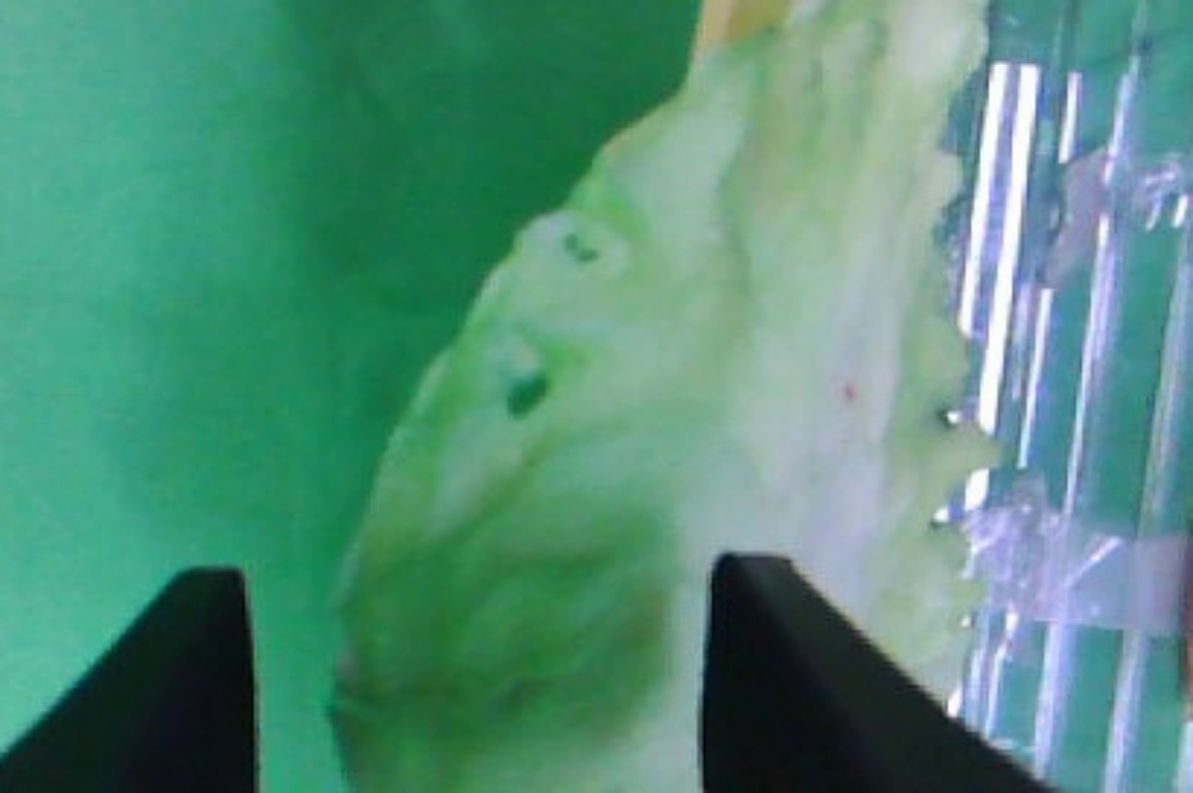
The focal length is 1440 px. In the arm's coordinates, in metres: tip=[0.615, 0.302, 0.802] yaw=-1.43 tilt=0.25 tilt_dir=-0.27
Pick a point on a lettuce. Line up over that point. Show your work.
Lettuce: at (710, 409)
Going straight down, the gripper lands at: (468, 664)
Offset right in the picture ≈ 0.021 m
Offset up in the picture ≈ 0.020 m
Picture right, in the arm's axes = (cos(yaw), sin(yaw)) = (cos(-1.43), sin(-1.43)) = (0.140, -0.990)
Picture up, in the arm's axes = (-sin(yaw), cos(yaw)) = (0.990, 0.140)
Move = offset right × picture right + offset up × picture up = 0.021 × (0.140, -0.990) + 0.020 × (0.990, 0.140) = (0.023, -0.018) m
Goal = tip + move = (0.615, 0.302) + (0.023, -0.018) = (0.638, 0.284) m
Length of the move = √(0.023² + (-0.018)²) = 0.029 m
Lined up before moving (within 0.02 m)? 0.029 ≥ 0.02, so no
